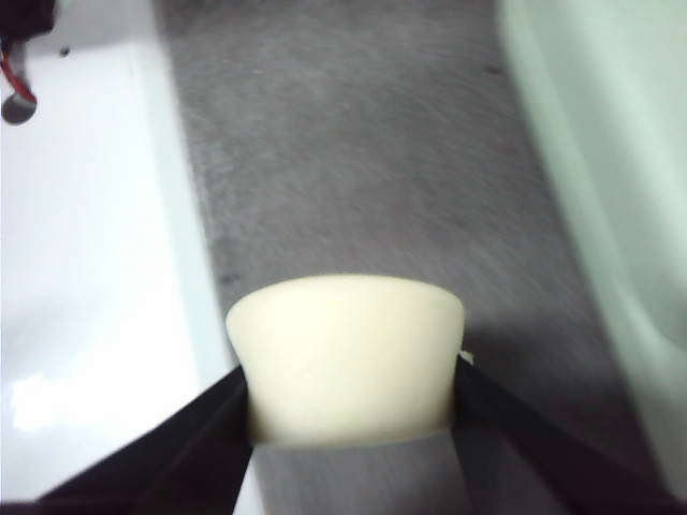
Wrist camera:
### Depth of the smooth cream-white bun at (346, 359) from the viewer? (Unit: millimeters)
roughly 92 millimeters

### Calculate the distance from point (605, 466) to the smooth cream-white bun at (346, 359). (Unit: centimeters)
roughly 4.5 centimeters

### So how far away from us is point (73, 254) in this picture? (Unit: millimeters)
roughly 231 millimeters

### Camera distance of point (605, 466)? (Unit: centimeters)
roughly 7.4 centimeters

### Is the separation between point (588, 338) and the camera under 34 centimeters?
yep

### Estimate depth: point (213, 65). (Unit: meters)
roughly 0.247 meters

